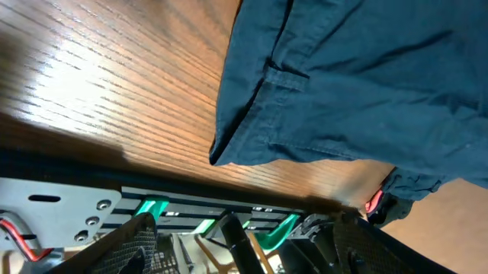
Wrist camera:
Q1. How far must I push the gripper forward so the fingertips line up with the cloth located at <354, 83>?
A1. Approx. 18cm.

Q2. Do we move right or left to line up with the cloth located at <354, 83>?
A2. right

